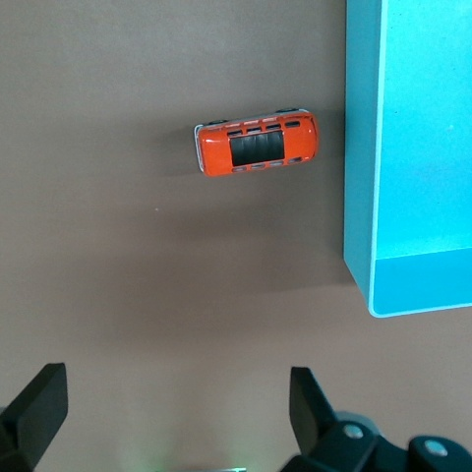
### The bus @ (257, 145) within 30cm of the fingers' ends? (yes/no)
yes

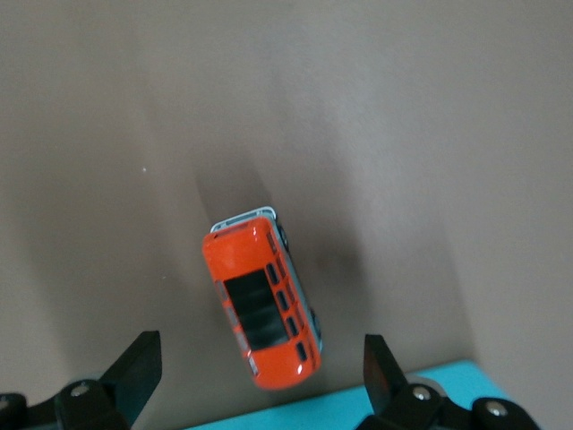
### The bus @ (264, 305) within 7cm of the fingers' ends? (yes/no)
yes

